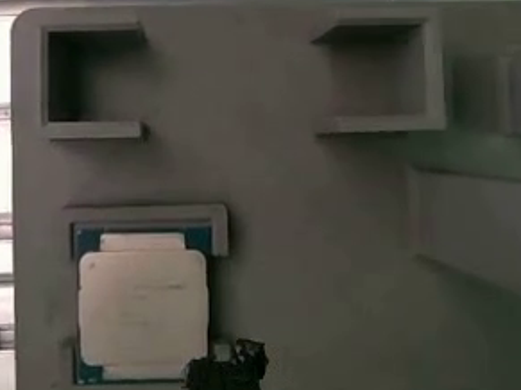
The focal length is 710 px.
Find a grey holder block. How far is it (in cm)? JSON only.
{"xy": [384, 49], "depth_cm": 25.4}
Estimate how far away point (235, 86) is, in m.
0.255
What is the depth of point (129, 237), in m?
0.239
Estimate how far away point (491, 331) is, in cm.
25.4
